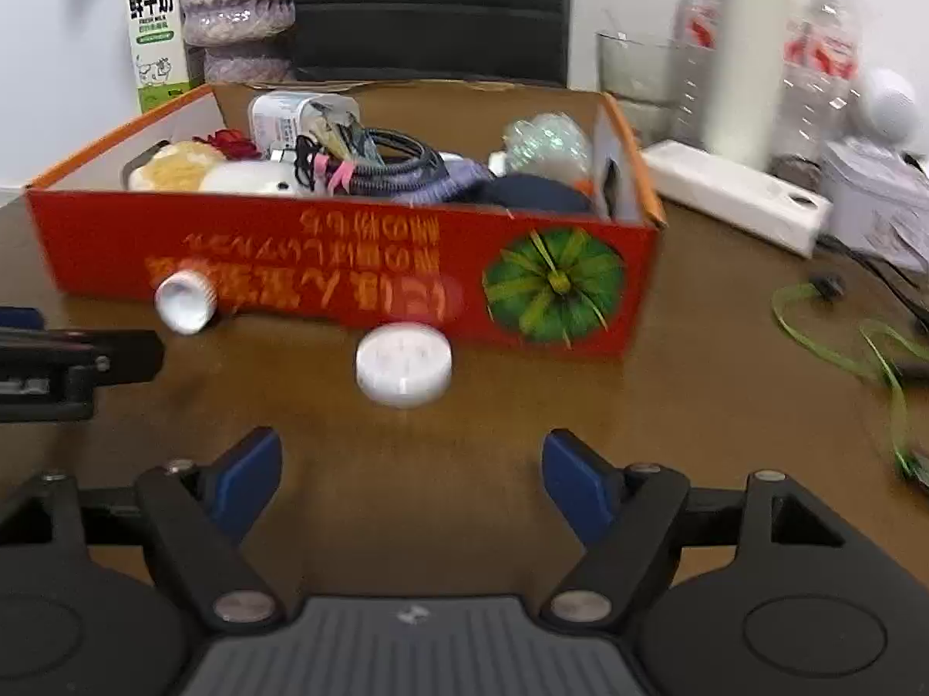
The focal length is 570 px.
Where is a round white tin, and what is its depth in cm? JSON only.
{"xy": [403, 365], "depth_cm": 23.3}
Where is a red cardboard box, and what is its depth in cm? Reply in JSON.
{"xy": [105, 248], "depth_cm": 26.8}
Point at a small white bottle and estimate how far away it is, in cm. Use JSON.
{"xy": [186, 302], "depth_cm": 26.5}
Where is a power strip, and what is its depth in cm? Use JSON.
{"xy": [733, 198], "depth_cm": 34.9}
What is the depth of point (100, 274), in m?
0.28
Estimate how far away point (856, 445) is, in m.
0.19
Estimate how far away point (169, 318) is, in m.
0.27
